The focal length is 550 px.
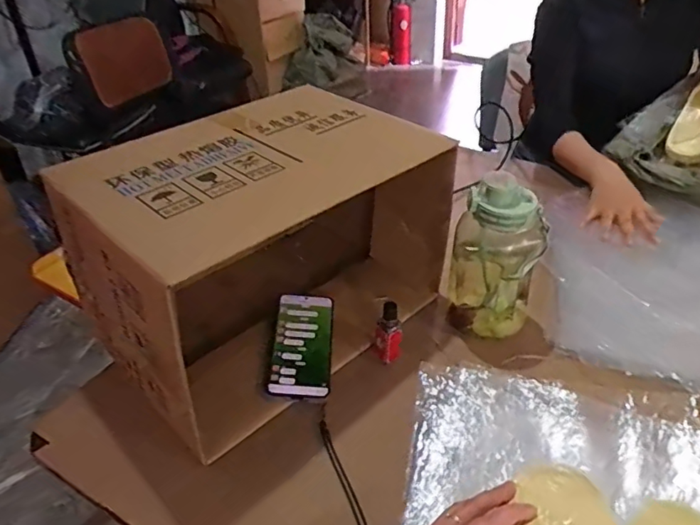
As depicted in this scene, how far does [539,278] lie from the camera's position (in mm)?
810

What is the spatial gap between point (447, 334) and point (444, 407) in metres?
0.145

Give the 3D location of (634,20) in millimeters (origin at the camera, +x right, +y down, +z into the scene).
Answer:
(565, -480, 1085)

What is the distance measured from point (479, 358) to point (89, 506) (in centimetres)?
104.7

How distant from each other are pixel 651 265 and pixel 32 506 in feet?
4.593

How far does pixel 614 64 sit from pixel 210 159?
3.031ft

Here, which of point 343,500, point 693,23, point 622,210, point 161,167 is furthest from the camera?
point 693,23

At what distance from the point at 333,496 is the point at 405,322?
0.874ft

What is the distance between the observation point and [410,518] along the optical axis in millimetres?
523

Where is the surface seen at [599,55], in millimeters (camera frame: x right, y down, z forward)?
(511, -425, 1118)

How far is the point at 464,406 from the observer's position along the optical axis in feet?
1.987

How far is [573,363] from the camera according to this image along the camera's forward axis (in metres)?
0.682

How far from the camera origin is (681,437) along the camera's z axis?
559mm

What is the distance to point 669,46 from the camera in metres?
1.114

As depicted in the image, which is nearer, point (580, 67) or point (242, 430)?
point (242, 430)

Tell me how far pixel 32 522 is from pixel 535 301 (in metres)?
1.233

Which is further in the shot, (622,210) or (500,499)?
(622,210)

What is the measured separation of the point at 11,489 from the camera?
1298 millimetres

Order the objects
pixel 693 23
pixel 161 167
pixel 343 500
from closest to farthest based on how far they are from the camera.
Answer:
pixel 343 500 < pixel 161 167 < pixel 693 23

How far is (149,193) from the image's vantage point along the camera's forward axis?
0.548 metres

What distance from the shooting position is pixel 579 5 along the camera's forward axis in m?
1.063

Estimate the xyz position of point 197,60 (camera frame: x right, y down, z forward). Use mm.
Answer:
(-643, -849, 2300)

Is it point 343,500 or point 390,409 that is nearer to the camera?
point 343,500
